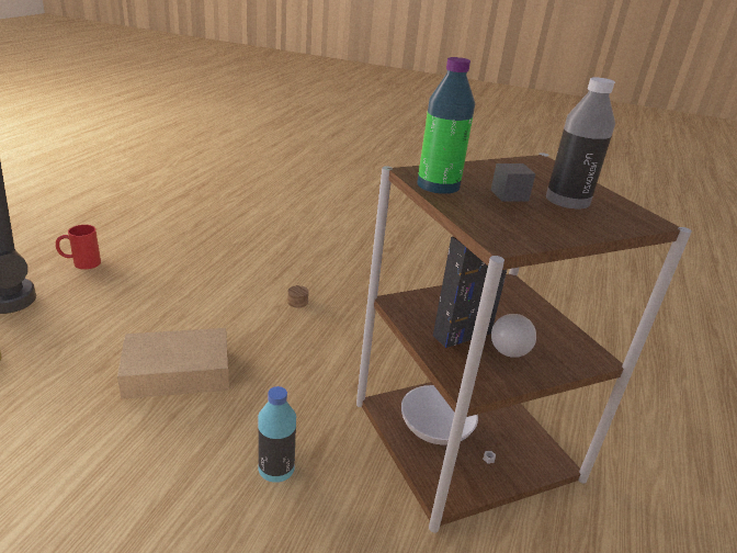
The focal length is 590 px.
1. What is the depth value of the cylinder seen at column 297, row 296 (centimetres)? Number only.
142.2
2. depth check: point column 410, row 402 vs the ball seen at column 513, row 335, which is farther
point column 410, row 402
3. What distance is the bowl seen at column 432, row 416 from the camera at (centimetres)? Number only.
113.7
